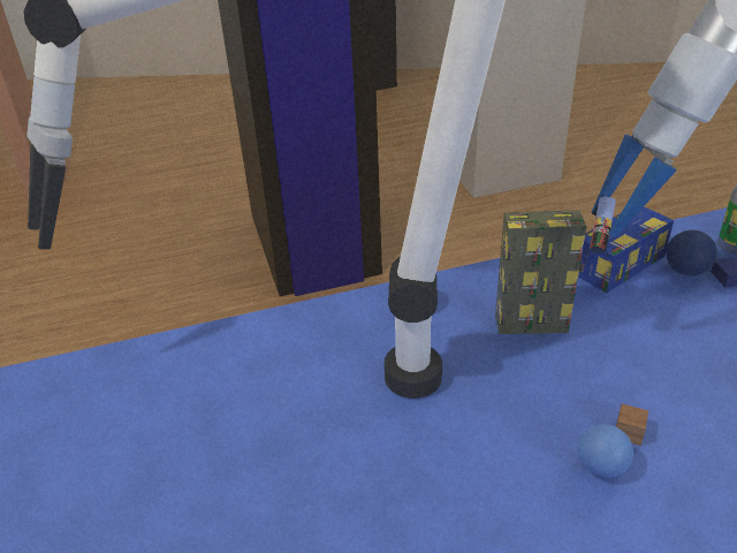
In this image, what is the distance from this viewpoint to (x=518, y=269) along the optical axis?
0.95 m

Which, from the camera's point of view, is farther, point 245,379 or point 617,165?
point 245,379

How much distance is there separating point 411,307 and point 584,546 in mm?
305

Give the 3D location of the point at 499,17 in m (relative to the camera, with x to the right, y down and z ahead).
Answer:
(0.115, -0.229, 0.655)

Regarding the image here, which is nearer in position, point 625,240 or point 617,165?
point 617,165

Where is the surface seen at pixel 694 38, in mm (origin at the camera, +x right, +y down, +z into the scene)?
(332, -242, 764)

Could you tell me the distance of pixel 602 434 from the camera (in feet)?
2.62

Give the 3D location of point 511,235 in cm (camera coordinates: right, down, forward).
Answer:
(17.7, -5.1, 91.4)

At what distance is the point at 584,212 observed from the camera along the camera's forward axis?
9.318 feet

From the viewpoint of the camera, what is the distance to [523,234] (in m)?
0.91

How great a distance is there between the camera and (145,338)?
1034 millimetres

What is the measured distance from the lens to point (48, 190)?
0.78m

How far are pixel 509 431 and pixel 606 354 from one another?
0.632 ft

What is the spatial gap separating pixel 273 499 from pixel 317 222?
5.228 feet

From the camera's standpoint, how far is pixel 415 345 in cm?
88.6

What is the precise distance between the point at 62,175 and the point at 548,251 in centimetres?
58.2

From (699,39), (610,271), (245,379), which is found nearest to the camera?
(699,39)

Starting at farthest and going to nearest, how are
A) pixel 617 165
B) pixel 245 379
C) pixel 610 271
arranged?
pixel 610 271 → pixel 245 379 → pixel 617 165

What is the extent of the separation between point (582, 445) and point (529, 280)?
0.762ft

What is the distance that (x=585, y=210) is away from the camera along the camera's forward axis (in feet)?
9.36

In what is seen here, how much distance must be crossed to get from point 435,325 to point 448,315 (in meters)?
0.03

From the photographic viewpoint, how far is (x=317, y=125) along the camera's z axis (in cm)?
214.8
